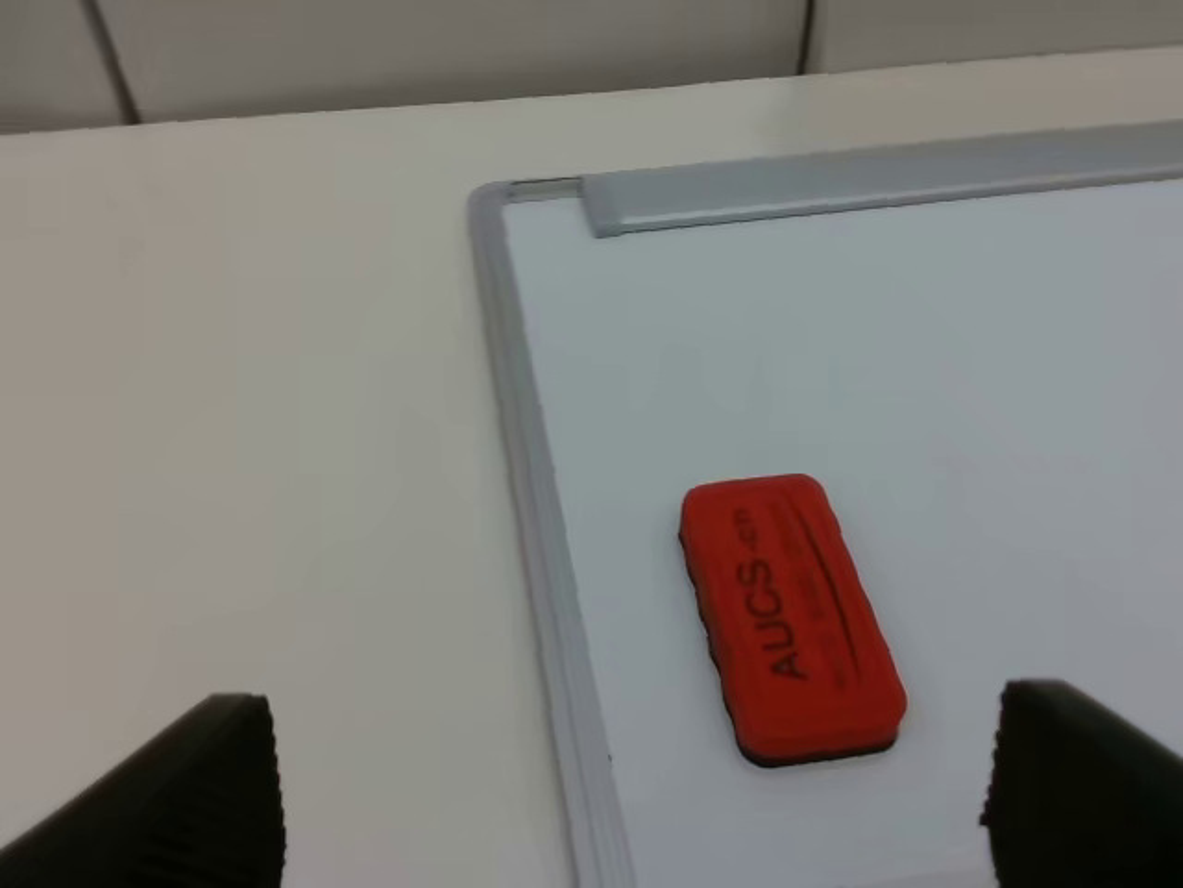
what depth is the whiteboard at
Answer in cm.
50
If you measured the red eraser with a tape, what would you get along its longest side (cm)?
11
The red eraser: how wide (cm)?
6
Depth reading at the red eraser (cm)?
40
